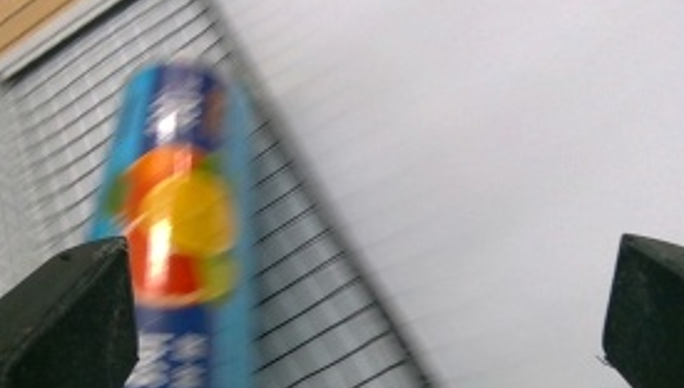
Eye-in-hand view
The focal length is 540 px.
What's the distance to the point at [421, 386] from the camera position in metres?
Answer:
0.205
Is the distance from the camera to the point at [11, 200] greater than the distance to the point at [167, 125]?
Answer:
yes
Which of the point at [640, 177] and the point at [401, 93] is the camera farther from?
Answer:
point at [401, 93]
